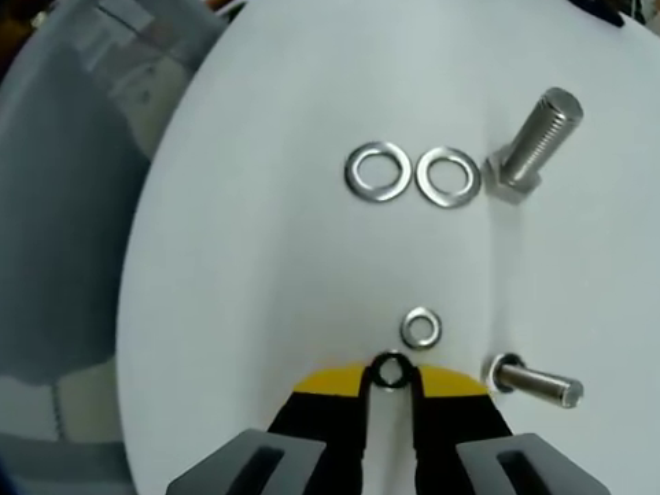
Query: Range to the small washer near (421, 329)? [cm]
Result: Approximately 12.2 centimeters.
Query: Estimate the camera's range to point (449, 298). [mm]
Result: 123 millimeters from the camera.
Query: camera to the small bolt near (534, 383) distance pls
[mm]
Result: The depth is 72 millimeters.
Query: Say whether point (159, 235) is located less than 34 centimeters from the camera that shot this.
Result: yep
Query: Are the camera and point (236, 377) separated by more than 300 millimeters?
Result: nope
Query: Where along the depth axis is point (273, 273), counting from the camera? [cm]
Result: Depth: 14.2 centimeters.
